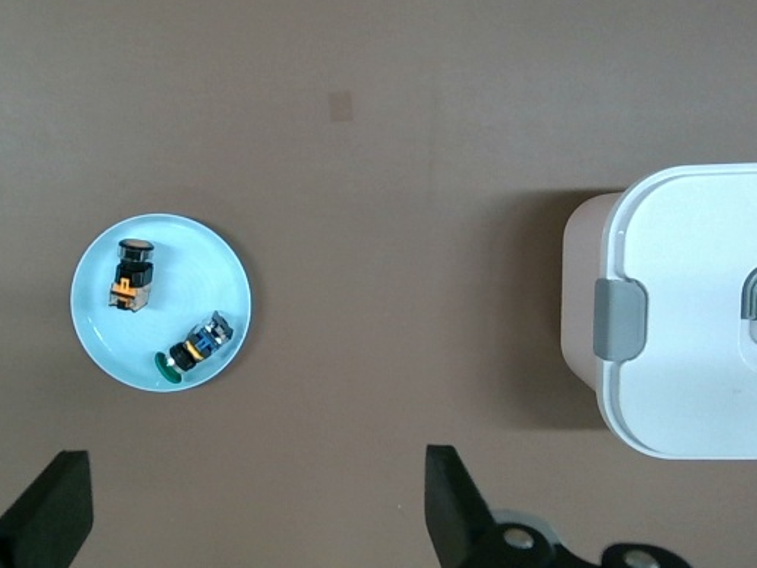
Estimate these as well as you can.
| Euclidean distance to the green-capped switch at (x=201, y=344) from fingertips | 41.4 centimetres. |
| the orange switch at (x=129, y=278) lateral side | Left. |
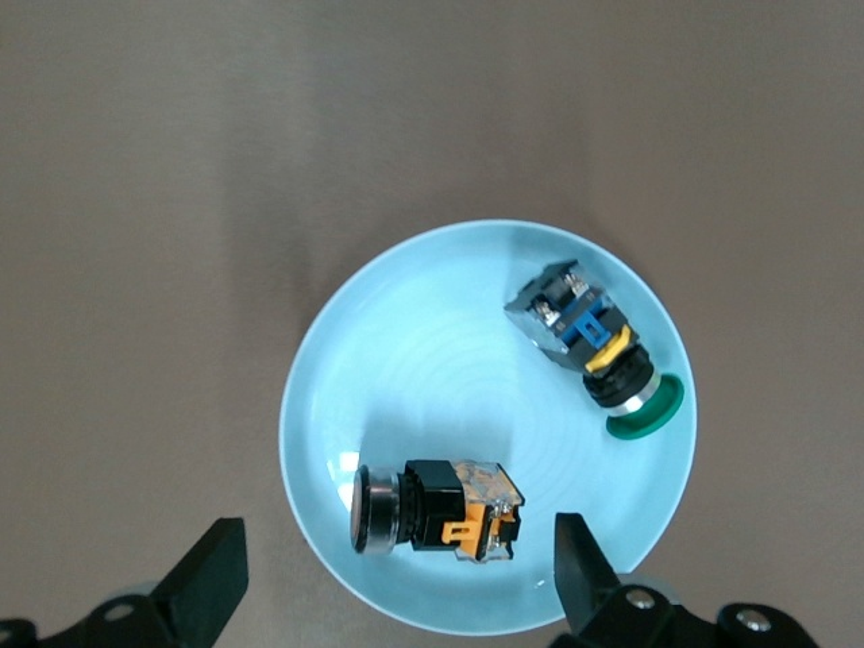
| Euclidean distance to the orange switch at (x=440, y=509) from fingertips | 4.3 centimetres. |
